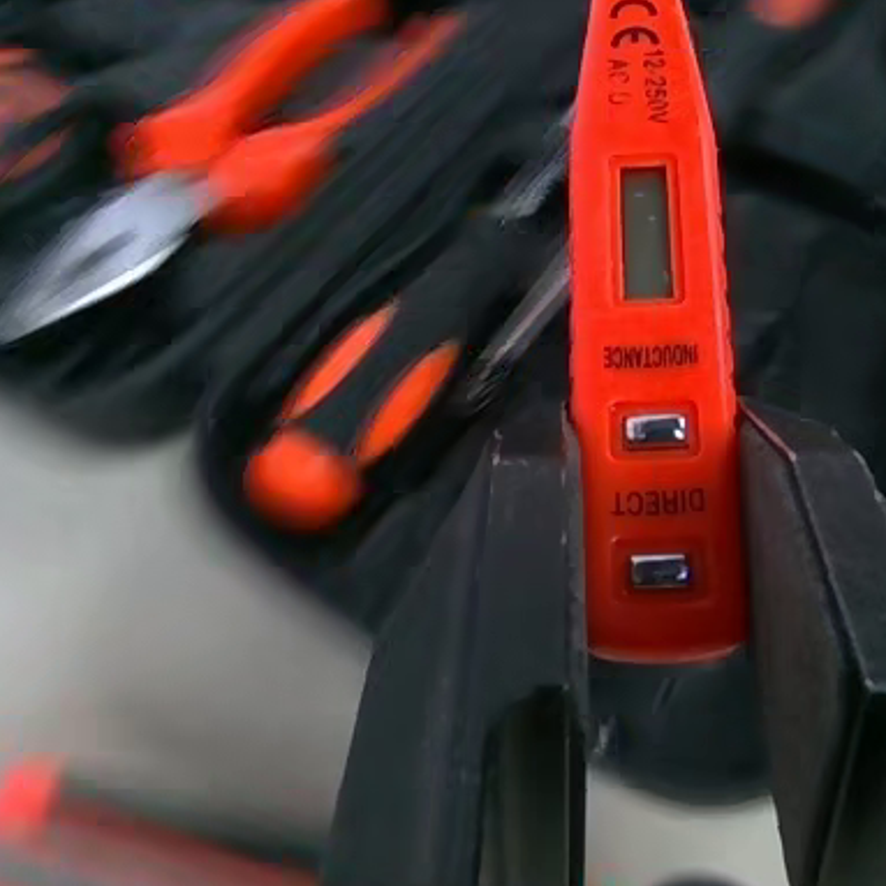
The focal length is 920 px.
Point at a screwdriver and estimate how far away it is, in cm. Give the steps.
Position in the image: (635, 244)
Edge pixels: (570, 251), (722, 242)
Size in pixels = sqrt((722 - 570)**2 + (251 - 242)**2) = 152 px
Actual size ~ 1.7 cm
Depth = focal length * actual size / size in pixels = 920 * 1.7 / 152 = 10.3 cm
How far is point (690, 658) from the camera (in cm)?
8.5
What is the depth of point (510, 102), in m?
0.232
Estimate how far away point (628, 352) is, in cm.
9.5
